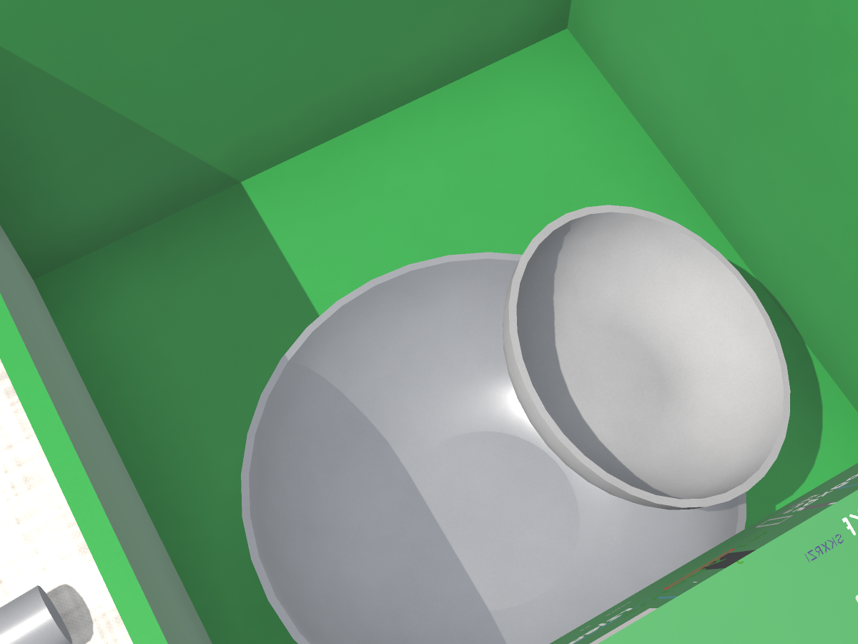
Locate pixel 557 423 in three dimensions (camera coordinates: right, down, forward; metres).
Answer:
(0.046, 0.037, 0.473)

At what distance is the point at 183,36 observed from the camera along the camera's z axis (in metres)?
0.510

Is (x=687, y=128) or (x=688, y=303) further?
(x=687, y=128)

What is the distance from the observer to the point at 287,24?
537 millimetres

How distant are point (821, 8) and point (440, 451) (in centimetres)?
23.3

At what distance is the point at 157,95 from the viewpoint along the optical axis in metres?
0.532

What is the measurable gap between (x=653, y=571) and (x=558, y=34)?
27.7 cm

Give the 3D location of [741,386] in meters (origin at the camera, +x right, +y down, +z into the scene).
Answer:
(0.120, 0.024, 0.501)

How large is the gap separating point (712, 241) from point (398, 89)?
16.3cm

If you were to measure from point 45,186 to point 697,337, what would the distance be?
273 mm

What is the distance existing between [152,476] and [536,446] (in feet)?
0.535

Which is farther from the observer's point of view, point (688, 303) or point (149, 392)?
point (149, 392)

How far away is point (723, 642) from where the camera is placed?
0.405 metres

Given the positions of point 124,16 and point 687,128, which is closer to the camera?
point 124,16

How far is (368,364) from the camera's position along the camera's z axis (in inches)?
21.58

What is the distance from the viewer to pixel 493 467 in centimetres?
55.2

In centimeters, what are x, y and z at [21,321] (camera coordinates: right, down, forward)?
(-11.6, 0.0, 37.3)

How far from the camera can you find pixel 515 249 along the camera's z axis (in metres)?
0.601

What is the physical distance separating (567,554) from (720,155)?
0.185 meters

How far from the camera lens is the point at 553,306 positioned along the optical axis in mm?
495

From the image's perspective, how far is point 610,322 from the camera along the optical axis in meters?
0.506
